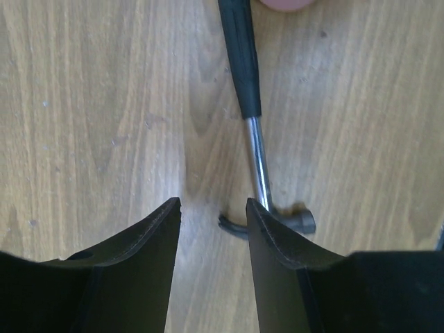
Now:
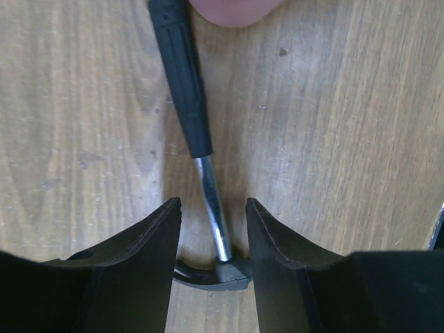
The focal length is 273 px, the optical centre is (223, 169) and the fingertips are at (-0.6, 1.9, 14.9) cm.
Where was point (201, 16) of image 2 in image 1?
[258, 1]
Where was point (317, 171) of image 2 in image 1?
[349, 139]
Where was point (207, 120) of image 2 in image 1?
[258, 87]
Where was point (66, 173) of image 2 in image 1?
[133, 131]
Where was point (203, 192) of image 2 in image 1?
[251, 150]
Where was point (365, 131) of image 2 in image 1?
[392, 104]
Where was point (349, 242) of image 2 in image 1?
[376, 205]
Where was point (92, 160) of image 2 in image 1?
[156, 121]
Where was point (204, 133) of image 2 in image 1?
[255, 97]
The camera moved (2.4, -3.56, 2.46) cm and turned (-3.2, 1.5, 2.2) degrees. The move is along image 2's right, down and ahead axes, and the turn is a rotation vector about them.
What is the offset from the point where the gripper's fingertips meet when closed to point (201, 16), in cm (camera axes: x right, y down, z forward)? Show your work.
Match in image 1: (258, 1)
Lens distortion: small
Without the rotation = (258, 1) rotated by (3.2, -1.5, -2.2) degrees = (245, -21)
Shift in x = 245 − 201 = 44 px
Pixels from centre = 245 − 223 = 22 px
Depth = (focal length × move right − pixels from centre × move ahead) ÷ shift = (273 × 2.4 − 22 × 2.46) ÷ 44 = (655.2 − 54.12) ÷ 44 = 601.08 ÷ 44 = 13.7 cm
Right of the camera = (x − centre x) × depth ÷ focal length = (201 − 223) × 13.7 ÷ 273 = -1.1 cm
Down from the camera = (y − centre y) × depth ÷ focal length = (16 − 169) × 13.7 ÷ 273 = -7.7 cm
Offset = (right, down, depth) − fingertips = (-1.1, -7.7, 13.7) − (-0.6, 1.9, 14.9) = (-0.5, -9.6, -1.2) cm
Between the fingers? no
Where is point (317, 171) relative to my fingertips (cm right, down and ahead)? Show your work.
Match in image 1: (349, 139)
Lens distortion: small
Without the rotation = (349, 139) rotated by (3.2, -1.5, -2.2) degrees = (340, 119)
Shift in y = 119 − 171 = -52 px
Pixels from centre = 119 − 169 = -50 px
Depth = (focal length × move down − pixels from centre × move ahead) ÷ shift = (273 × (-3.56) − (-50) × 2.46) ÷ (-52) = (-971.88 − (-123)) ÷ (-52) = -848.88 ÷ (-52) = 16.3 cm
Right of the camera = (x − centre x) × depth ÷ focal length = (317 − 223) × 16.3 ÷ 273 = 5.6 cm
Down from the camera = (y − centre y) × depth ÷ focal length = (171 − 169) × 16.3 ÷ 273 = 0.1 cm
Offset = (right, down, depth) − fingertips = (5.6, 0.1, 16.3) − (-0.6, 1.9, 14.9) = (6.2, -1.8, 1.4) cm
Between the fingers? no
